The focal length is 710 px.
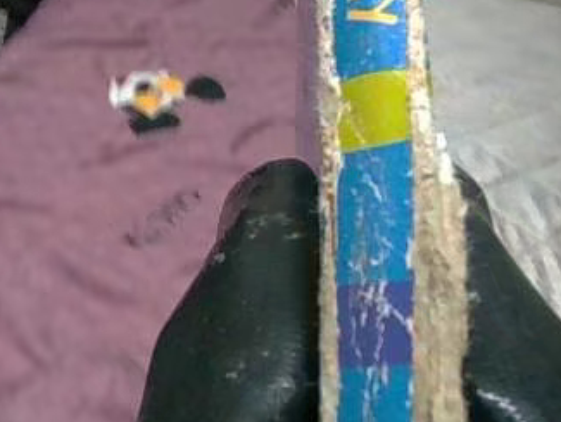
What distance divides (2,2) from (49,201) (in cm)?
61.4

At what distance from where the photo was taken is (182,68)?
0.835 m

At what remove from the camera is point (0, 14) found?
109.6cm

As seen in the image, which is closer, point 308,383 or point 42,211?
point 308,383

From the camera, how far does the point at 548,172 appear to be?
82.1 centimetres

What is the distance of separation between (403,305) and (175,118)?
28.13 inches

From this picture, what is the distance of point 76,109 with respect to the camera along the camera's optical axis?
75.1 cm

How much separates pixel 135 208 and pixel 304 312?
0.582m

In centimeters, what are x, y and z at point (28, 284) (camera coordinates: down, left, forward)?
(5.5, 19.1, 54.3)

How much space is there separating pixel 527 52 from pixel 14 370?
0.917 m

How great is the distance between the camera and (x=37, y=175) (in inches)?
25.68

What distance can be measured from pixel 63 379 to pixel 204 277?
0.427 m

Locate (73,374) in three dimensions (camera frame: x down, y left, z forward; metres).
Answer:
(0.107, 0.136, 0.473)

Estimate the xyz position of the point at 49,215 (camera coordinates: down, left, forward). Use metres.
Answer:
(0.003, 0.198, 0.608)

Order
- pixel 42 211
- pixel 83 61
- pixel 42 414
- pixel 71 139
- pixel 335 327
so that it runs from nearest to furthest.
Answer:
pixel 335 327 → pixel 42 414 → pixel 42 211 → pixel 71 139 → pixel 83 61

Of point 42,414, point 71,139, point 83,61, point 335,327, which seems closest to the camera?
point 335,327

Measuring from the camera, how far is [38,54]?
2.697 feet

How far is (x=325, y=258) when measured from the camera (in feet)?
0.212

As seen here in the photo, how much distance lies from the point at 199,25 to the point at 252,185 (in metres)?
0.873

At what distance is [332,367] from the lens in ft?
0.205

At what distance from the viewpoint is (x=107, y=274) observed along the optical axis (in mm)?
563

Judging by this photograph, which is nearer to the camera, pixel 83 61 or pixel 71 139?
pixel 71 139

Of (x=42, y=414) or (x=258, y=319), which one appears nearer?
(x=258, y=319)
